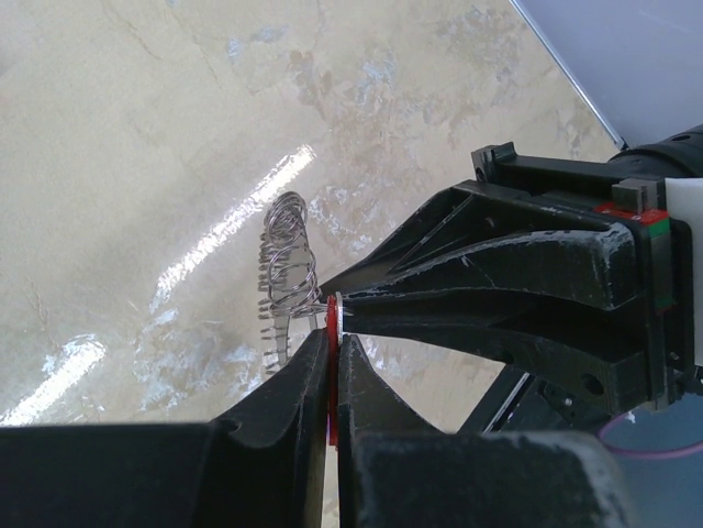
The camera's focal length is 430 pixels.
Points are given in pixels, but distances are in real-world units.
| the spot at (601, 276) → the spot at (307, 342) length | 3 inches |
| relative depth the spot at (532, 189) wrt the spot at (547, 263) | 2 inches |
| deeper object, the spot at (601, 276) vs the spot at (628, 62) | the spot at (628, 62) |
